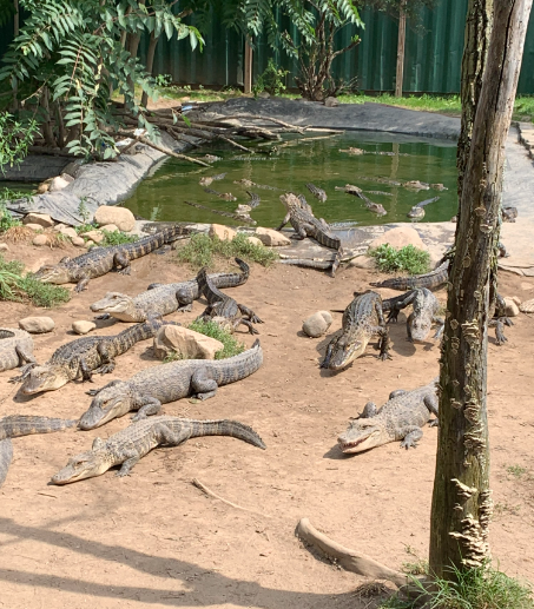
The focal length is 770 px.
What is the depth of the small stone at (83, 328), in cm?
655.1
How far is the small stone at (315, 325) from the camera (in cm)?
663.3
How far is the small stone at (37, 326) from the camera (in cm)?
649.6
